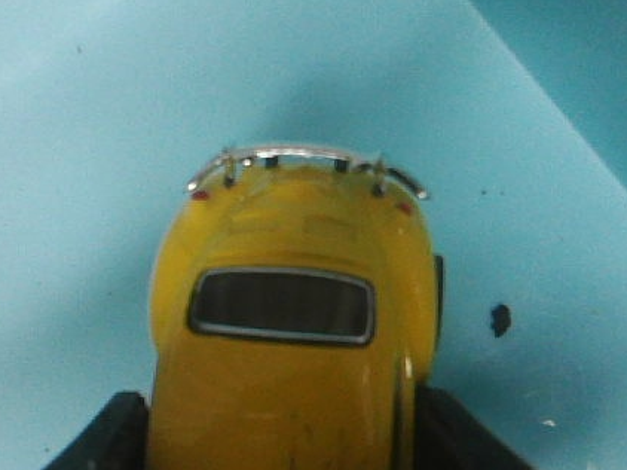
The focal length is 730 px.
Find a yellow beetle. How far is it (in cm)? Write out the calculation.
Position in the image: (296, 304)
Edges: (153, 399), (413, 411)
Size in the image = sqrt((413 - 153)^2 + (411 - 399)^2) = 260 px
True size: about 3.6 cm
Depth = focal length * true size / size in the image = 730 * 3.6 / 260 = 10.1 cm
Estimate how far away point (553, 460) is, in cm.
16.6
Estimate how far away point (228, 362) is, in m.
0.095
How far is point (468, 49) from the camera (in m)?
0.173
